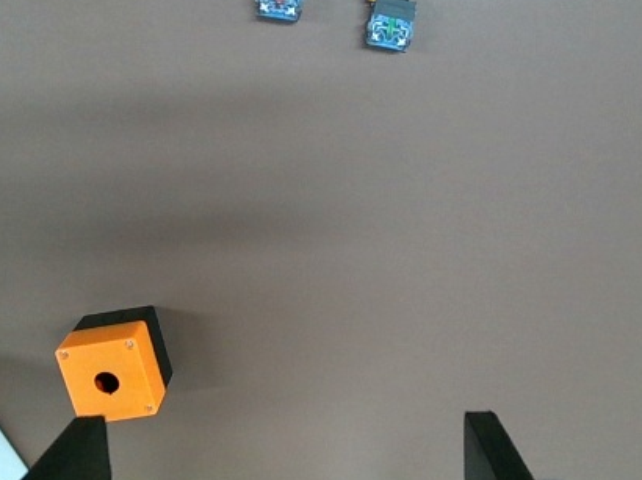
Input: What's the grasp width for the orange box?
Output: Approximately 3.5 inches
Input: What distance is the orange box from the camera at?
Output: Approximately 20.3 inches
